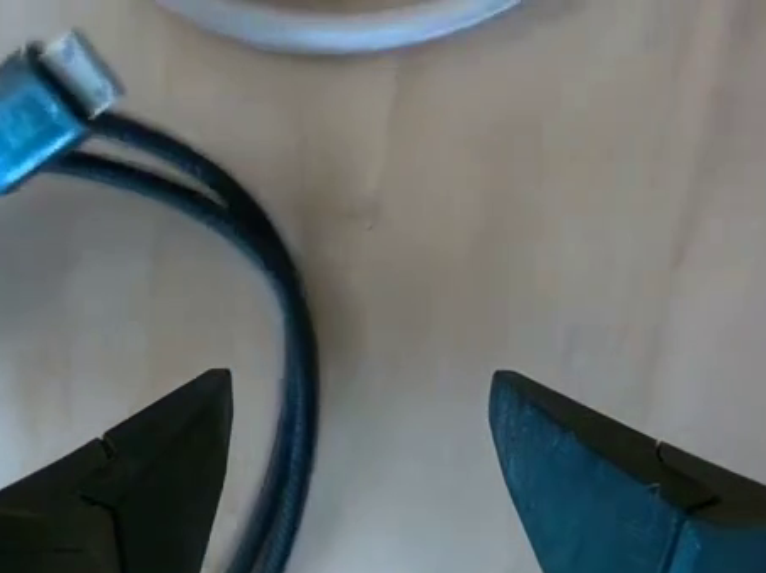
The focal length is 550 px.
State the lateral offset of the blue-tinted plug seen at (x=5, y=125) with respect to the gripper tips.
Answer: 5.6 cm to the left
